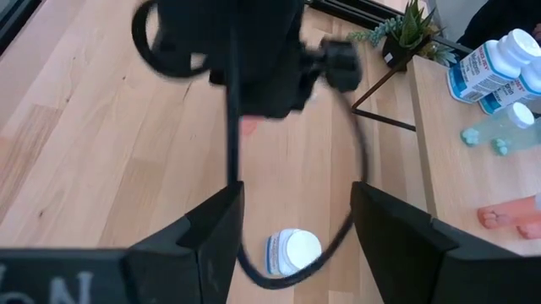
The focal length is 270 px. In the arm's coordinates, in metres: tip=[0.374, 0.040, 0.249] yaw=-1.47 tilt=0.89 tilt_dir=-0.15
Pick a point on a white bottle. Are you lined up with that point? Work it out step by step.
White bottle: pixel (489, 67)
Where the gripper would land if lowered vertically: (216, 261)
Gap right in the picture ≈ 0.269 m
Gap up in the picture ≈ 0.193 m
Picture right, in the arm's axes = (cos(yaw), sin(yaw)) = (cos(-1.47), sin(-1.47)) = (0.101, -0.995)
Picture up, in the arm's axes = (-sin(yaw), cos(yaw)) = (0.995, 0.101)
Move = gap right × picture right + gap up × picture up = 0.269 × (0.101, -0.995) + 0.193 × (0.995, 0.101) = (0.219, -0.248) m
Goal = tip + move = (0.374, 0.040) + (0.219, -0.248) = (0.593, -0.208) m
Distance to move = √(0.219² + (-0.248)²) = 0.331 m
Lined up (within 0.02 m)? 0.331 ≥ 0.02, so no
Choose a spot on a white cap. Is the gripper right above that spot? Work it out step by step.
White cap: pixel (521, 116)
Where the gripper would land if lowered vertically: (216, 261)
Gap right in the picture ≈ 0.268 m
Gap up in the picture ≈ 0.121 m
Picture right, in the arm's axes = (cos(yaw), sin(yaw)) = (cos(-1.47), sin(-1.47)) = (0.101, -0.995)
Picture up, in the arm's axes = (-sin(yaw), cos(yaw)) = (0.995, 0.101)
Move = gap right × picture right + gap up × picture up = 0.268 × (0.101, -0.995) + 0.121 × (0.995, 0.101) = (0.147, -0.254) m
Goal = tip + move = (0.374, 0.040) + (0.147, -0.254) = (0.521, -0.214) m
Distance to move = √(0.147² + (-0.254)²) = 0.293 m
Lined up (within 0.02 m)? 0.293 ≥ 0.02, so no
